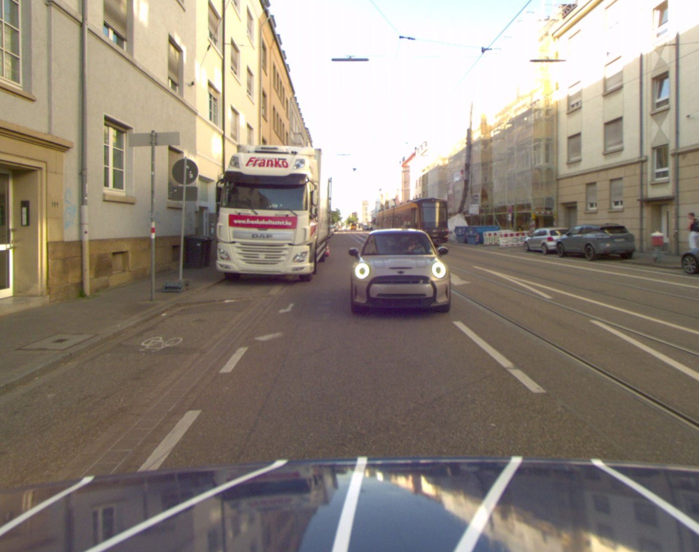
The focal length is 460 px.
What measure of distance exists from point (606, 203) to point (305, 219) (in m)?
20.6

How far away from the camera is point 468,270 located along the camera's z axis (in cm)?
1586

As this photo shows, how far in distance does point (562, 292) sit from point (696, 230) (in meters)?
11.4

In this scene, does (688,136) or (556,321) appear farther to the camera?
(688,136)

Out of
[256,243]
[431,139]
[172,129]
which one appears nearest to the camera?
[256,243]

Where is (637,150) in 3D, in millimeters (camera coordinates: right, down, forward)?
(14497, -6304, 21873)

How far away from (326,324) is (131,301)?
4.44 m

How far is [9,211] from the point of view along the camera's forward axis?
7899mm

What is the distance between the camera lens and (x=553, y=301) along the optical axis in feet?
31.5

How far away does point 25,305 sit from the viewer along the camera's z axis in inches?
318

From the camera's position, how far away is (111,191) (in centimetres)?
1085

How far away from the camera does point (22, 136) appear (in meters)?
7.50

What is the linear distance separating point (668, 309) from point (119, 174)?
1233 cm

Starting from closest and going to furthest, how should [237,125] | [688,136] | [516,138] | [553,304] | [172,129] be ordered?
[553,304], [172,129], [688,136], [237,125], [516,138]

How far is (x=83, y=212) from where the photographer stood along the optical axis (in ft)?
30.2

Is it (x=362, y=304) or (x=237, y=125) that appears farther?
(x=237, y=125)

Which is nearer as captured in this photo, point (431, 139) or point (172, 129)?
point (172, 129)

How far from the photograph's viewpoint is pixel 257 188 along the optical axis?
11416 millimetres

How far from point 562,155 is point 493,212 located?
14.7 meters

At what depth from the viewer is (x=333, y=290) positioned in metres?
11.8

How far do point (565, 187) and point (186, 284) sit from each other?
85.1 feet

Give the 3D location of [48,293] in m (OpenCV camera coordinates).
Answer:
(-5.33, 0.26, 8.39)

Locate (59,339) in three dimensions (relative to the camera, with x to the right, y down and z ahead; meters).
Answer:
(-4.01, 0.85, 6.62)
